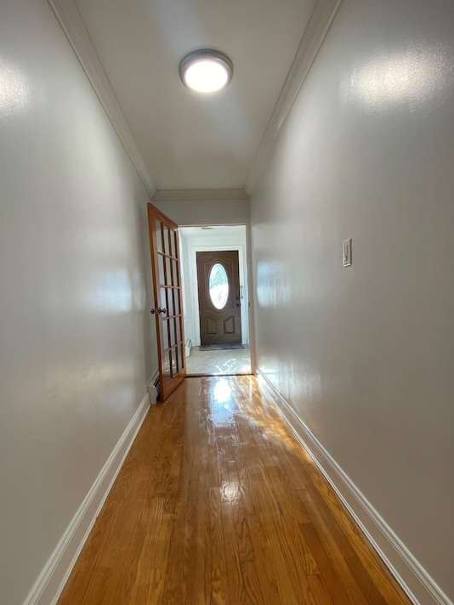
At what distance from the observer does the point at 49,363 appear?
104cm

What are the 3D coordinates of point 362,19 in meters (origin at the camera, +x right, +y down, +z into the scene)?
(0.50, -1.03, 1.20)

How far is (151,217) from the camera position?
2.95 meters

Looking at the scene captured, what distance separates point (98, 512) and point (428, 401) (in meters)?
1.46

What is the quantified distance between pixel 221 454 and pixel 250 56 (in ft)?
7.56

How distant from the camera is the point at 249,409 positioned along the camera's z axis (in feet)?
8.81

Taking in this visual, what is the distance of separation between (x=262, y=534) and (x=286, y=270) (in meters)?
1.62

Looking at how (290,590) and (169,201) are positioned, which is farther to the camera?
(169,201)

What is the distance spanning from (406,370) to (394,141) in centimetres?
73

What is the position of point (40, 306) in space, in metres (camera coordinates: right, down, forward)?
(-0.64, 0.02, 1.01)

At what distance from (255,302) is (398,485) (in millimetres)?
2865

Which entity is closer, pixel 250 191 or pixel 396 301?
pixel 396 301

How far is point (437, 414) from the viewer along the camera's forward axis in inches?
33.2

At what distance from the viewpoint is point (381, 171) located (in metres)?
1.09

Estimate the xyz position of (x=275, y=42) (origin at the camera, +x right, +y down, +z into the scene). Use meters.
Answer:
(0.24, -1.32, 1.65)

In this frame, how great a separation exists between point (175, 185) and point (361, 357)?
118 inches

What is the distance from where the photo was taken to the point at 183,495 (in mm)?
1470

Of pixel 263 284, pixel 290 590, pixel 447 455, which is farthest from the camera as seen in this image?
pixel 263 284

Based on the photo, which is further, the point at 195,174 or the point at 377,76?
the point at 195,174

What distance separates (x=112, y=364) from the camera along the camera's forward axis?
1785mm

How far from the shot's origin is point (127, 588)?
3.20 ft

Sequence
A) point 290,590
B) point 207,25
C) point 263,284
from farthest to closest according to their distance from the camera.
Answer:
1. point 263,284
2. point 207,25
3. point 290,590

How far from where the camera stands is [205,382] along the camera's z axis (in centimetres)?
363
